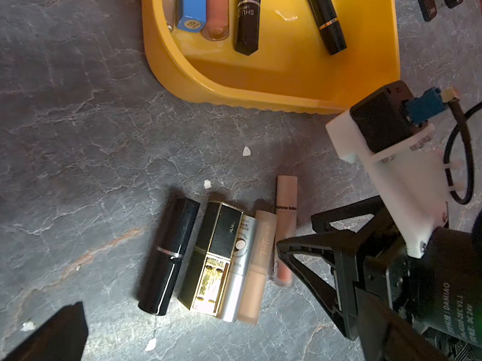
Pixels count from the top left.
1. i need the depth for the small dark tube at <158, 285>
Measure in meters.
It's about 0.202m away.
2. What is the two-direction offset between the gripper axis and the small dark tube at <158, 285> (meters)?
You'd move 0.045m to the left and 0.080m down.
